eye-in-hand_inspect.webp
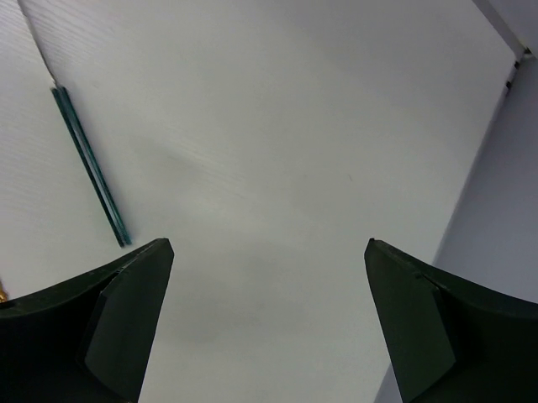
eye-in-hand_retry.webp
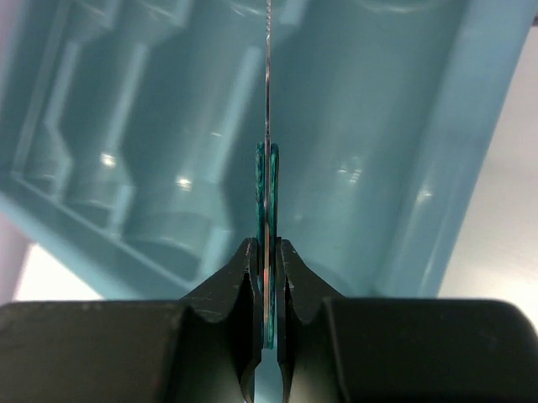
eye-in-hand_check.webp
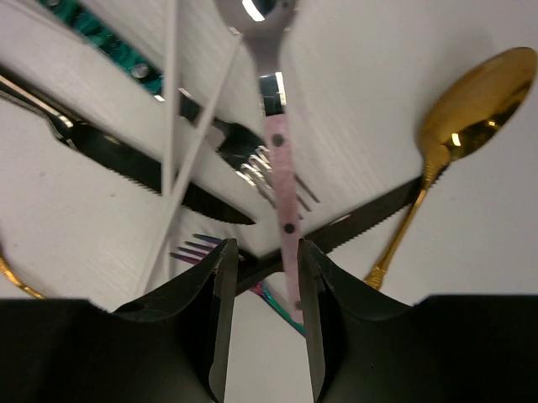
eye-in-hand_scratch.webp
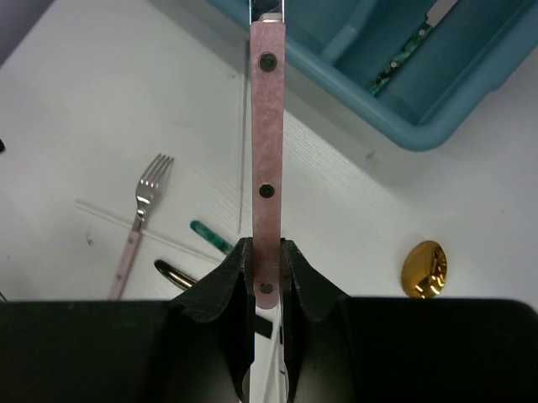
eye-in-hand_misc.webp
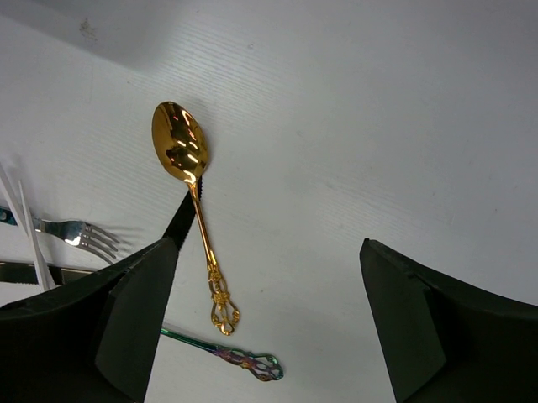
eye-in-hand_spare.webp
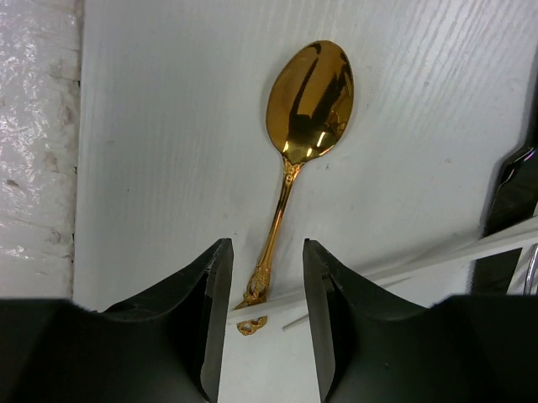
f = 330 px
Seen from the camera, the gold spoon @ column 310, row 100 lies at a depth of 5 in.
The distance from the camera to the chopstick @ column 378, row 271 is 7 in.
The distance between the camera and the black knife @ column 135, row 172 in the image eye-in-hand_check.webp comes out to 7 in.
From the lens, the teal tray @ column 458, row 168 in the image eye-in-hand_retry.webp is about 5 in away.
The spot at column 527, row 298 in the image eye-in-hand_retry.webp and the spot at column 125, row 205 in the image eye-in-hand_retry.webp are 12 in apart.
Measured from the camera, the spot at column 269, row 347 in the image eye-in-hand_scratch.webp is 14 in away.
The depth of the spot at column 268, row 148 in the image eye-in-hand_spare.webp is 6 in.
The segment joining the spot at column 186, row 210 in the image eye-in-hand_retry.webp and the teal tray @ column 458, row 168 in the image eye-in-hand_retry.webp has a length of 10 in.
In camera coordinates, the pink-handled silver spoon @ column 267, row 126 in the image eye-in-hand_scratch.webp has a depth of 5 in.
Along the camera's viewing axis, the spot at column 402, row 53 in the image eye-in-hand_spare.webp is 5 in out.
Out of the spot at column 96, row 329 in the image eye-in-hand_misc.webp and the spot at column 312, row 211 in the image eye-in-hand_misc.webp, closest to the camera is the spot at column 96, row 329 in the image eye-in-hand_misc.webp.
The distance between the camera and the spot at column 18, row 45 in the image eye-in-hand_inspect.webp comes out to 8 in.
